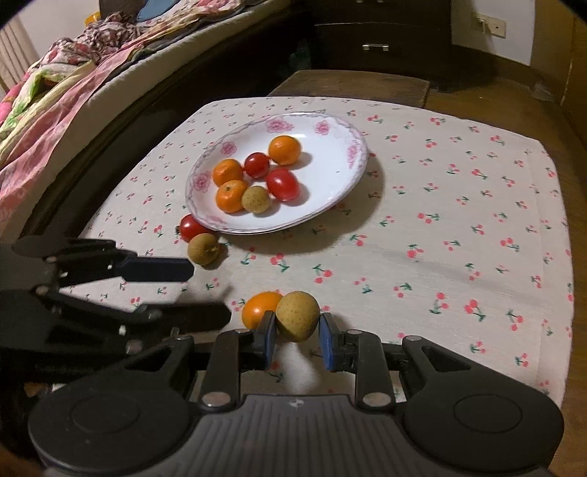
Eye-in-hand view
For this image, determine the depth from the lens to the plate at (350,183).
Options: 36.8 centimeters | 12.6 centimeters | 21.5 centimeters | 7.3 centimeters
21.5 centimeters
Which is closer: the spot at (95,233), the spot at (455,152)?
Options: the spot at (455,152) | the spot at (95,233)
the spot at (455,152)
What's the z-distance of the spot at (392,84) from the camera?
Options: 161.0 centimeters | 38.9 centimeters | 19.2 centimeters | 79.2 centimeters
38.9 centimeters
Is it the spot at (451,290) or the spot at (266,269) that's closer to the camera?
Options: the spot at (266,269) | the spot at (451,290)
the spot at (451,290)
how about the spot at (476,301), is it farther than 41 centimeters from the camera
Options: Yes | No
No
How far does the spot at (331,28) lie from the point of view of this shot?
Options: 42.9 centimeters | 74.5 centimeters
74.5 centimeters
